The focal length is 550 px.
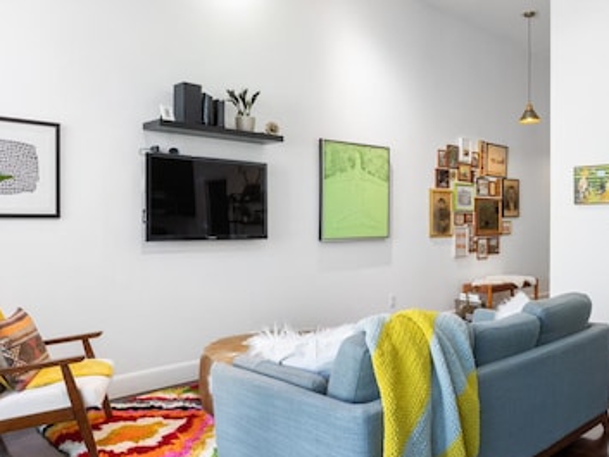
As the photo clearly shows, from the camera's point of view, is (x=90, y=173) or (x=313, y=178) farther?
(x=313, y=178)

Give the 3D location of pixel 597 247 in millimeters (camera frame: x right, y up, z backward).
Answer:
(2801, -180, -5159)

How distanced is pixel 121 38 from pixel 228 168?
1245 millimetres

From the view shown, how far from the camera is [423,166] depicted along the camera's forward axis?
6.48 meters

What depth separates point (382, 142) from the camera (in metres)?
6.00

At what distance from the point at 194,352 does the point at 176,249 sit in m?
0.85

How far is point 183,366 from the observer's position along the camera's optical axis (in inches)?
175

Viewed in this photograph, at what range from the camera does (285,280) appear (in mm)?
5172

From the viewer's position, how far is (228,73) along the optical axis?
473cm

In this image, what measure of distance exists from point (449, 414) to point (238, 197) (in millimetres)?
3072

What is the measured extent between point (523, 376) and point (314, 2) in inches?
164

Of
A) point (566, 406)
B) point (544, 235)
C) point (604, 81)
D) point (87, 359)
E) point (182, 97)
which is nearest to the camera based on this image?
point (566, 406)

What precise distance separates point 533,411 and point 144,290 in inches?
114

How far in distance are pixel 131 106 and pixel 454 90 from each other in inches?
166

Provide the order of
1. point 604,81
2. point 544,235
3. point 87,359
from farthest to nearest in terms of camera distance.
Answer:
1. point 544,235
2. point 604,81
3. point 87,359

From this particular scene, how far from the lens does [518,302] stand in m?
2.94

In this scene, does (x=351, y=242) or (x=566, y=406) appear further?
(x=351, y=242)

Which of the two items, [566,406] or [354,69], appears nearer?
[566,406]

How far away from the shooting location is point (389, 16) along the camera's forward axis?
6.05m

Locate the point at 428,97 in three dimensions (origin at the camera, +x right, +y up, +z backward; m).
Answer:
(1.49, 1.56, -6.53)

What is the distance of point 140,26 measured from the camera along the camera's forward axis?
13.9 ft

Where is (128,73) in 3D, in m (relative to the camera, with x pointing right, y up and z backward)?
(-1.29, 1.15, -4.17)

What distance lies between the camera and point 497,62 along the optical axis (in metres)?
7.53
